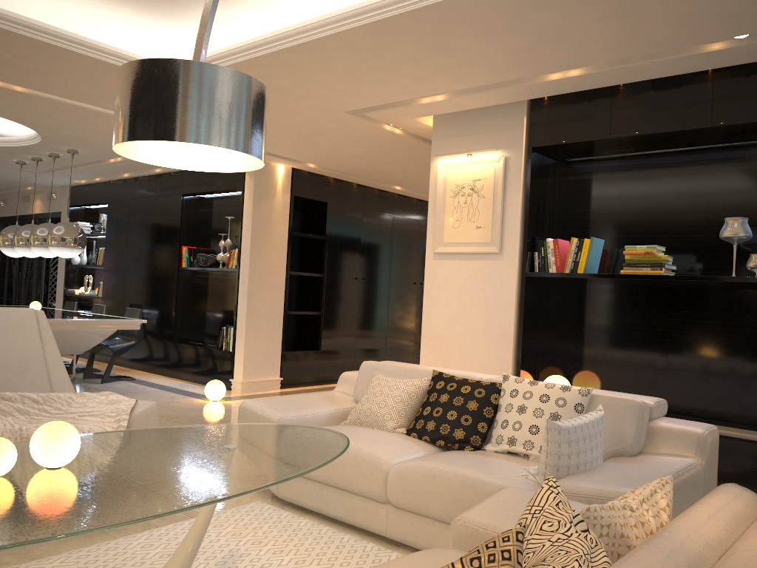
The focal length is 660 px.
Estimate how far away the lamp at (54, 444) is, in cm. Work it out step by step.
Opposite edges: (29, 444), (80, 444)
Real size ≈ 16.1 cm
Size in the image = 80 - 29 = 51 px
Depth = focal length × real size / size in the image = 660 × 16.1 / 51 = 208.4 cm
